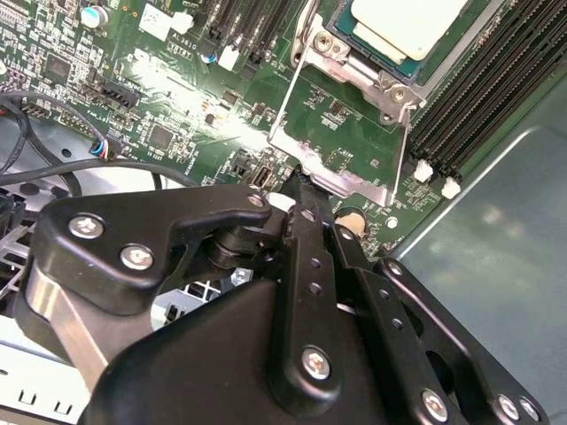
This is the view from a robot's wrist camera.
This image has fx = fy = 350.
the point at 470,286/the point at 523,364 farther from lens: the point at 523,364
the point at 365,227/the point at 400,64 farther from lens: the point at 365,227
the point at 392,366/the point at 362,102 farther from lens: the point at 362,102
